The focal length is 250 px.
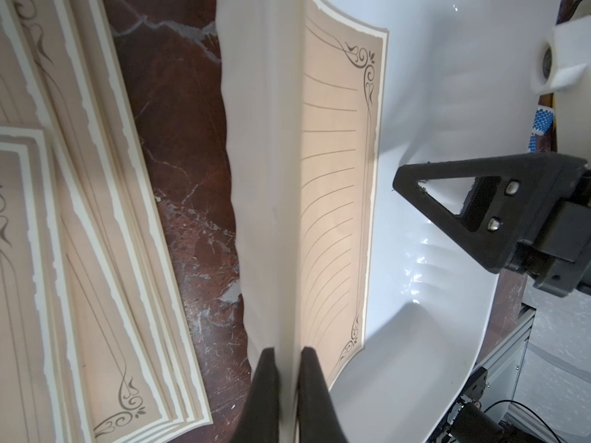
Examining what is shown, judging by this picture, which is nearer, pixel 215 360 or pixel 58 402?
pixel 58 402

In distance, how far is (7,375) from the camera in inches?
4.80

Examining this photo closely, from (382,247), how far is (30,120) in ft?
0.79

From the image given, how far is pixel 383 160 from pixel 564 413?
0.81m

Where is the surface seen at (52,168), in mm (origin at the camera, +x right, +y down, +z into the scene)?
(-111, -22, 110)

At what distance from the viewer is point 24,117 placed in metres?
0.10

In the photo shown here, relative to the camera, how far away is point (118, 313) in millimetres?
139

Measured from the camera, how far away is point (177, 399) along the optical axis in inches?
6.74

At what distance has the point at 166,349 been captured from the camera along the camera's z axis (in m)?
0.16

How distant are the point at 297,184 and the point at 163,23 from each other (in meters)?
0.11

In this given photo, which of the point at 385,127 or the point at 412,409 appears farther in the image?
the point at 412,409

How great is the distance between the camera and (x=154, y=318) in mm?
149

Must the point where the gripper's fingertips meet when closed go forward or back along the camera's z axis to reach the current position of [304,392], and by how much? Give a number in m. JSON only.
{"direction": "back", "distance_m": 0.022}

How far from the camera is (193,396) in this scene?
0.18m

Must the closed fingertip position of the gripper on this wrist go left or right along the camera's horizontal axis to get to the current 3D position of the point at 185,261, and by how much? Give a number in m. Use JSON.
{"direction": "left", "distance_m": 0.067}

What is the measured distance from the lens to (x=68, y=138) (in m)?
0.11

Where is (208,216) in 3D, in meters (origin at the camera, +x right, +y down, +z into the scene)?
(-0.056, -0.003, 0.156)

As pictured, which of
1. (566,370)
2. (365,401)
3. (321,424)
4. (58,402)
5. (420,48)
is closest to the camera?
(321,424)

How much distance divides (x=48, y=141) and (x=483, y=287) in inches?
12.88

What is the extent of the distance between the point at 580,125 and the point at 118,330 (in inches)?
11.51

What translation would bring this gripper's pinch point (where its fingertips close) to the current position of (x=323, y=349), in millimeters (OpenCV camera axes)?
(24, 44, 99)

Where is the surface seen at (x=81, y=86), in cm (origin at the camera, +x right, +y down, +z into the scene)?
(-9.6, -5.7, 10.8)

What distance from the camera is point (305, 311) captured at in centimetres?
17.1

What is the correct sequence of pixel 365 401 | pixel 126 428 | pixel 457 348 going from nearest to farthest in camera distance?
pixel 126 428 → pixel 365 401 → pixel 457 348

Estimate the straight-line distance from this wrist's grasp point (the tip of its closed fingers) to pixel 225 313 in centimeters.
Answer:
9.7

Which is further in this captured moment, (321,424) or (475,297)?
(475,297)
